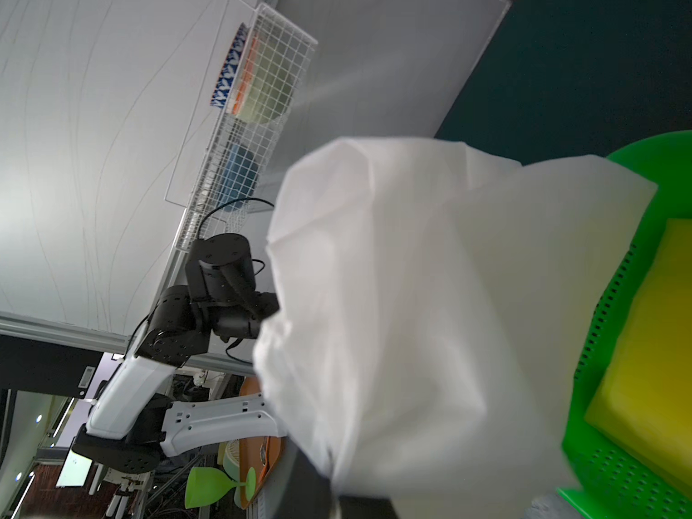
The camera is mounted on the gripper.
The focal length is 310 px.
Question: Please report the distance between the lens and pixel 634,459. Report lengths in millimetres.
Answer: 275

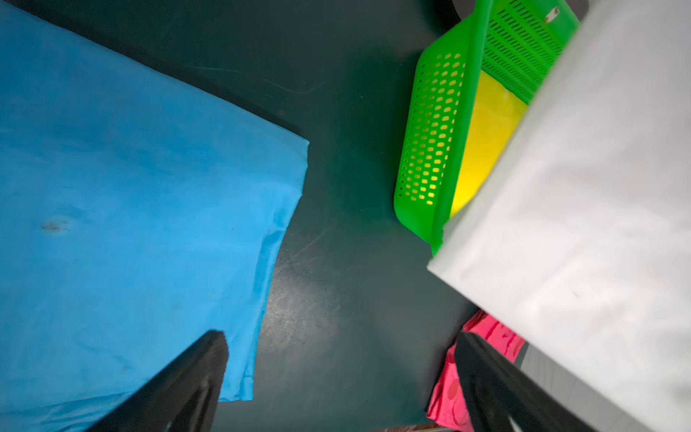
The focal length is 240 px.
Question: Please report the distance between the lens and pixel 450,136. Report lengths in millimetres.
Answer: 208

